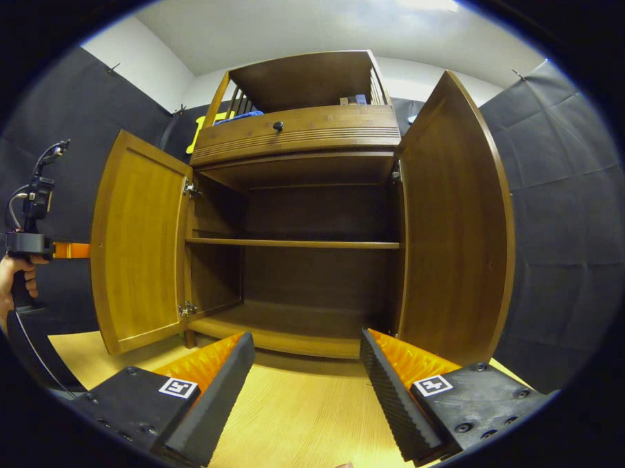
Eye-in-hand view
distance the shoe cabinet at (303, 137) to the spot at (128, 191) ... 42.3 cm.
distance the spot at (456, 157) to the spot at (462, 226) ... 9.0 cm.
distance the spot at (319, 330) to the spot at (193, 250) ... 46.3 cm.
